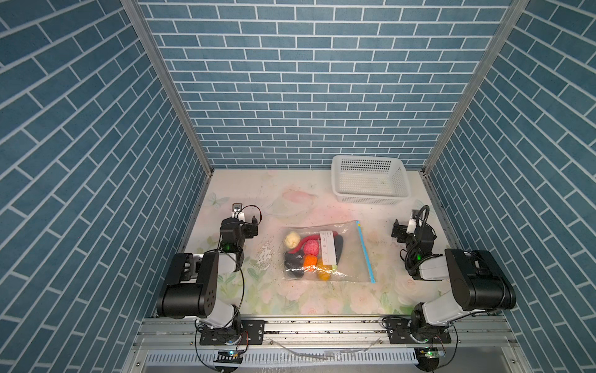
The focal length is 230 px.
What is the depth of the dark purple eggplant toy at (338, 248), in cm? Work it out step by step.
Actual span ~ 11.5 cm
Endpoints: (338, 234), (338, 261)
Apparent span = 261 - 234 = 27 px
Depth = focal length * actual span / apparent span = 230 * 11.5 / 27 = 98.0 cm
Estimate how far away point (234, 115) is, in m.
1.016
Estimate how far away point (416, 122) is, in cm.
104.8
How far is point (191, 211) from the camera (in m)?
1.109
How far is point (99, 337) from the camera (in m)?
0.613
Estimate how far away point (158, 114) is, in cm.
86.0
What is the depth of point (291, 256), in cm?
86.8
